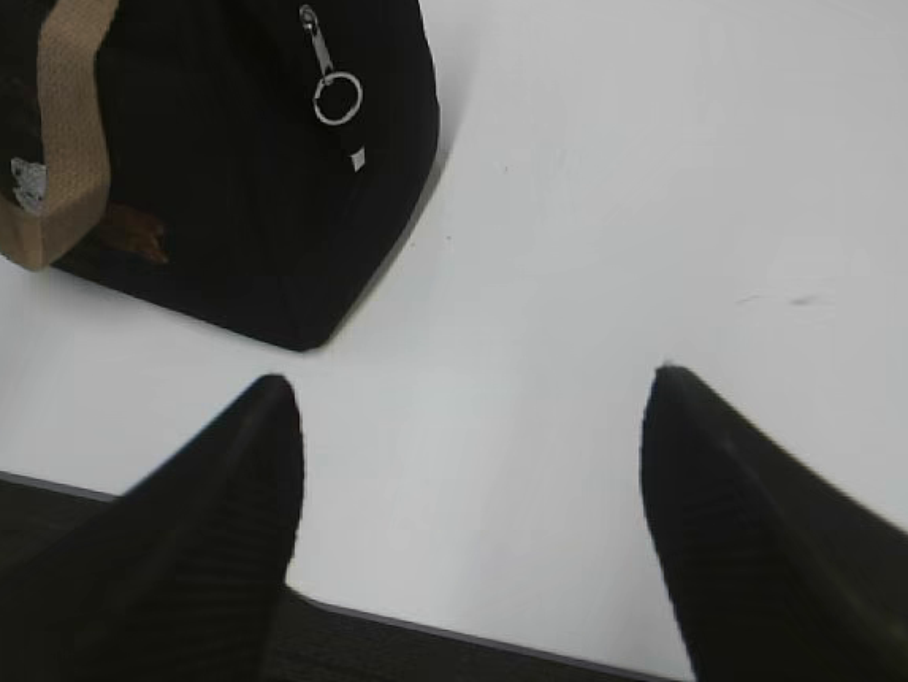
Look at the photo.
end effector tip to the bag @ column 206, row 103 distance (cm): 24.4
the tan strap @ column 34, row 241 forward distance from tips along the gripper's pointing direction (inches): 9.4
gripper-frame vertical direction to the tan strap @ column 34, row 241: down
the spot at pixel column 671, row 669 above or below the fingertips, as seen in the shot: below
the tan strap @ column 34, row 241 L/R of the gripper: left
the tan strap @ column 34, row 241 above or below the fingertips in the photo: above
